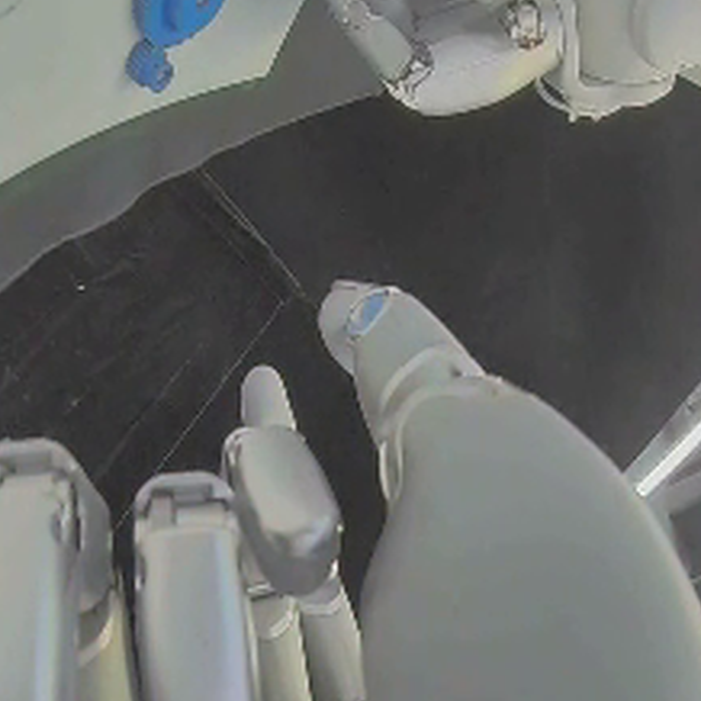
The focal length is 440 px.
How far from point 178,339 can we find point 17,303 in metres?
0.31

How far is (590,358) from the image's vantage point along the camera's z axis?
1006 mm

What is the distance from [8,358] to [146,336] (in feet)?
0.83

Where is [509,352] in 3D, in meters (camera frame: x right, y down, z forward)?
(0.379, -0.004, 1.006)

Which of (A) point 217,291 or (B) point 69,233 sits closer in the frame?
(B) point 69,233

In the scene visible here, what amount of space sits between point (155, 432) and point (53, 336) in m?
0.23

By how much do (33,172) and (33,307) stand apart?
0.62 meters

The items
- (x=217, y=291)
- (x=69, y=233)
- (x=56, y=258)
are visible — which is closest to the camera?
(x=69, y=233)

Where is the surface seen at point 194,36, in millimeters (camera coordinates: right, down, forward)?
(-96, -157, 243)

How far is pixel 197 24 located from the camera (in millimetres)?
208

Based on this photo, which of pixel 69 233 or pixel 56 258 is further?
pixel 56 258

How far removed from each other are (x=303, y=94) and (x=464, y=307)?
625 mm

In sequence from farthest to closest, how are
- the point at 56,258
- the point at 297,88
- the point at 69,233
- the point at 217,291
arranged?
the point at 217,291
the point at 56,258
the point at 297,88
the point at 69,233

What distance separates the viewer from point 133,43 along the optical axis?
0.664ft

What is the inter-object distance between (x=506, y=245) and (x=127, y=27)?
2.830ft

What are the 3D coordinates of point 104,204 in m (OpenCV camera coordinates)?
(-0.170, -0.087, 0.279)

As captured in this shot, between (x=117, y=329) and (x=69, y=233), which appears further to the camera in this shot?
(x=117, y=329)

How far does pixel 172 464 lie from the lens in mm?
699

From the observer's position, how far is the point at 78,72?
0.598ft

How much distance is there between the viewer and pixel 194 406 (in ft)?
2.55

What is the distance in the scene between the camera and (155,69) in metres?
0.21

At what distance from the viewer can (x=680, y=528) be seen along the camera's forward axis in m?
2.22

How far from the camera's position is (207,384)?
813 millimetres
